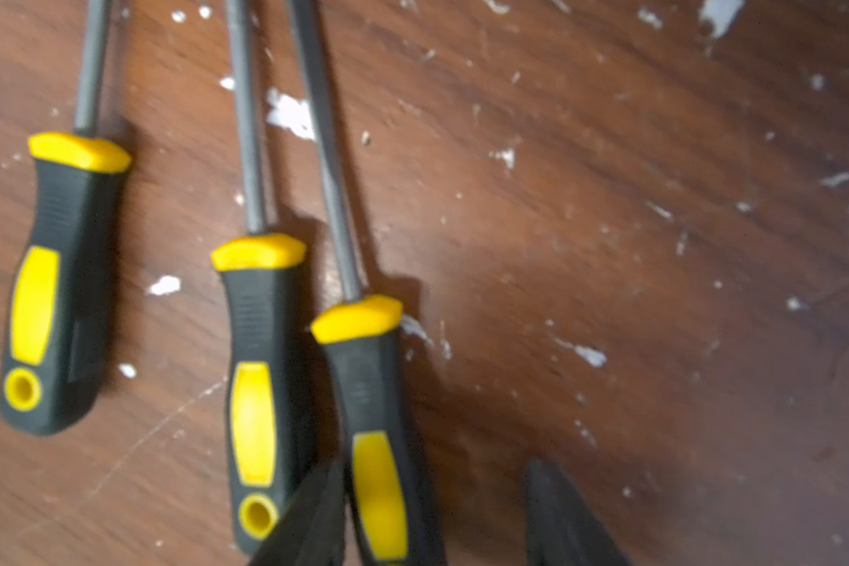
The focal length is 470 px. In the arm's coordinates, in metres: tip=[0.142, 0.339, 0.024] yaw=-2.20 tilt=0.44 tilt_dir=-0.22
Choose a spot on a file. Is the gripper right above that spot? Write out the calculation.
File: pixel (375, 419)
Where the gripper would land: (427, 496)
Offset right in the picture ≈ -0.009 m
Offset up in the picture ≈ 0.016 m
Picture right, in the arm's axes = (cos(yaw), sin(yaw)) = (cos(-2.20), sin(-2.20)) = (-0.589, -0.808)
Picture up, in the arm's axes = (-sin(yaw), cos(yaw)) = (0.808, -0.589)
Move = offset right · picture right + offset up · picture up = -0.009 · (-0.589, -0.808) + 0.016 · (0.808, -0.589) = (0.018, -0.002) m
Target = tip + move = (0.142, 0.339) + (0.018, -0.002) = (0.160, 0.337) m
Distance to move = √(0.018² + (-0.002)²) = 0.018 m
Lined up (within 0.02 m)? 0.018 < 0.02, so yes
